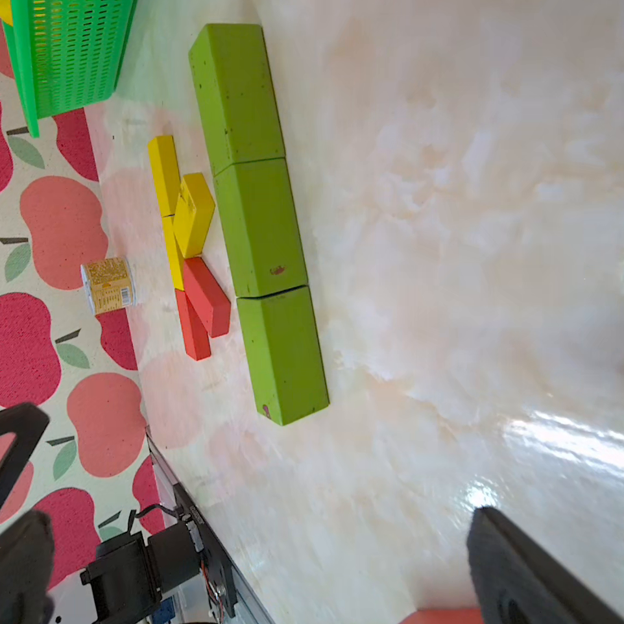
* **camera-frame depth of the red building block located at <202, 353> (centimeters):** 38.1
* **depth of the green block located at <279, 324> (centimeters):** 21.4
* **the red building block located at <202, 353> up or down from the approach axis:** down
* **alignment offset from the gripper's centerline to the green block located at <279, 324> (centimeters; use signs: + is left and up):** (-1.2, -2.2)
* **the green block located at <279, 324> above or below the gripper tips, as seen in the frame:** above
